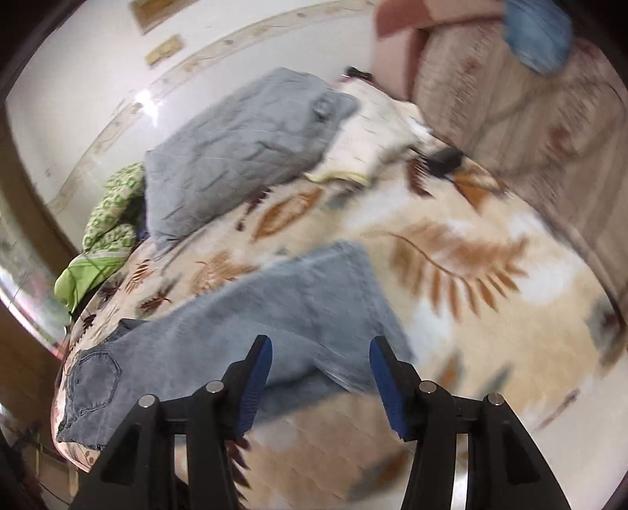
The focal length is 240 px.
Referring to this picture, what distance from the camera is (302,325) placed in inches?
8.30

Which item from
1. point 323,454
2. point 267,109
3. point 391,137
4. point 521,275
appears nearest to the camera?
point 323,454

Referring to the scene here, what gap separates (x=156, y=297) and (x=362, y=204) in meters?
0.446

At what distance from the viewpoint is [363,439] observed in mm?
152

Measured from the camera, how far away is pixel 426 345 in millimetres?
183

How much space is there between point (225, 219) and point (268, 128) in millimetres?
238

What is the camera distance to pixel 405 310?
0.698 ft

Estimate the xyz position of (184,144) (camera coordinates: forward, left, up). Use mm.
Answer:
(544, 390, 383)

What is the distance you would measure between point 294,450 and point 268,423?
1.37 inches

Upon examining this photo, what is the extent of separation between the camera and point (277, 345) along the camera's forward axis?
0.648ft

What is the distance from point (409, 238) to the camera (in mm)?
269

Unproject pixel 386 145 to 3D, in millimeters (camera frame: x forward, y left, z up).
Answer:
(394, -128, 247)

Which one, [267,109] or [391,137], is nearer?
[391,137]

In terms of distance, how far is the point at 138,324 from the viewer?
0.320m

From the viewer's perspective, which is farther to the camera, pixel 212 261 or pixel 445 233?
pixel 212 261

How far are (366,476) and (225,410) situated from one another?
0.141m

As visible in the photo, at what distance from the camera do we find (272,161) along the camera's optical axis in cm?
48.6
